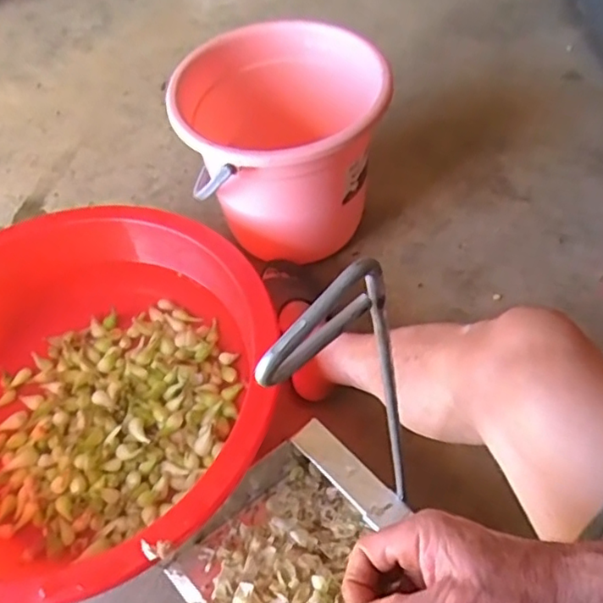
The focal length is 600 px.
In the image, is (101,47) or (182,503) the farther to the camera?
(101,47)

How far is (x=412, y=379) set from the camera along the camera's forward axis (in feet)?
1.915

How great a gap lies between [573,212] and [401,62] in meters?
0.727

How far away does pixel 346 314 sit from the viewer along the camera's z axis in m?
0.293

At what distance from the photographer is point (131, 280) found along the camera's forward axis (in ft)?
3.134

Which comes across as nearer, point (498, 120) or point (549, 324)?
point (549, 324)

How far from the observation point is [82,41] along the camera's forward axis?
1.540 meters

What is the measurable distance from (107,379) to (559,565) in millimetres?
688

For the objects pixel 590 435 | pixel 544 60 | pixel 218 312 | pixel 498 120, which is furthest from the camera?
pixel 544 60

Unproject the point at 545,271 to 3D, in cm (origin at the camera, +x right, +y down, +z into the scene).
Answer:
(39.6, -4.9, 97.0)

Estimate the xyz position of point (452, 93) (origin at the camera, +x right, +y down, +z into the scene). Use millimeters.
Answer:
(323, -444, 1278)

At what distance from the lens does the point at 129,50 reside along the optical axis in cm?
153.5

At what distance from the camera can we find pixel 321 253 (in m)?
1.010

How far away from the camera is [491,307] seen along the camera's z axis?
37.80 inches

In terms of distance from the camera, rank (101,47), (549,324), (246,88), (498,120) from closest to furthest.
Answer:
(549,324) < (246,88) < (498,120) < (101,47)

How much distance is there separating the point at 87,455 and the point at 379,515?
0.393 metres

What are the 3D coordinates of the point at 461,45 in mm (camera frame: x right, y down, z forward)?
(385, -617, 1442)

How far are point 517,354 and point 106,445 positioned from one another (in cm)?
57.8

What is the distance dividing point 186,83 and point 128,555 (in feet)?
2.487

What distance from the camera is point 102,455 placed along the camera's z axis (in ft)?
2.627

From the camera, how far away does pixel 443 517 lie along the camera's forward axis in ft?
1.144

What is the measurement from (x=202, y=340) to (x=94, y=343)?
16.8cm

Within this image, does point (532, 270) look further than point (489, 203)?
No
